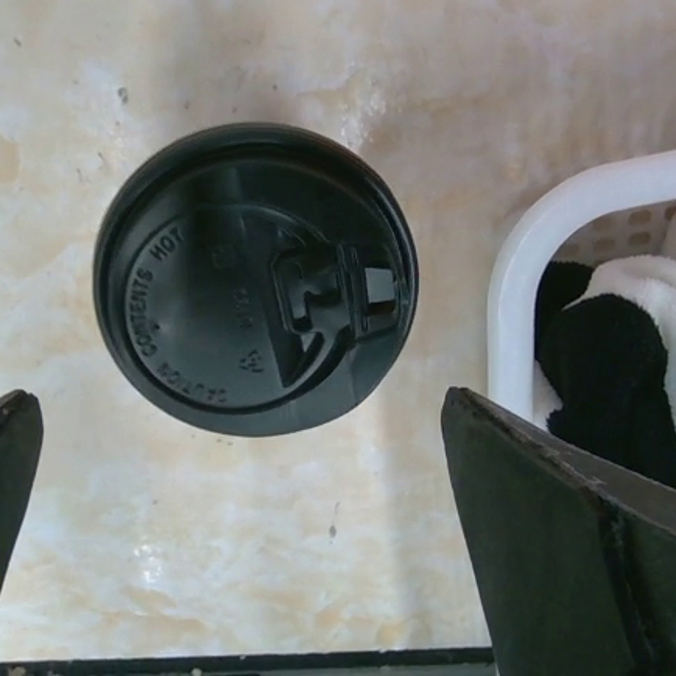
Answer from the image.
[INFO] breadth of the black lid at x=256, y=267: 9 centimeters.
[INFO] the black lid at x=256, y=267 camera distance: 18 centimeters.
